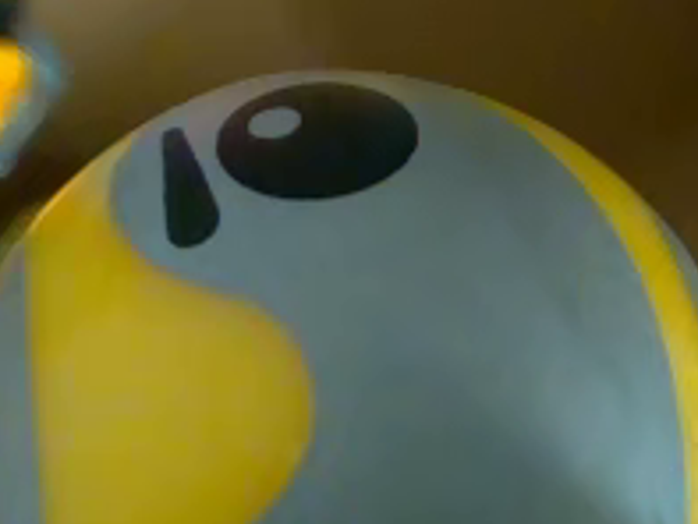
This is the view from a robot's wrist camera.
Question: 20 inches — is point (154,26) closer than that to the camera?
A) No
B) Yes
Answer: B

Question: 1 inch — is point (405,157) closer than that to the camera?
A) Yes
B) No
Answer: B

Question: 7 inches — is point (324,150) closer than that to the camera?
A) No
B) Yes
Answer: B

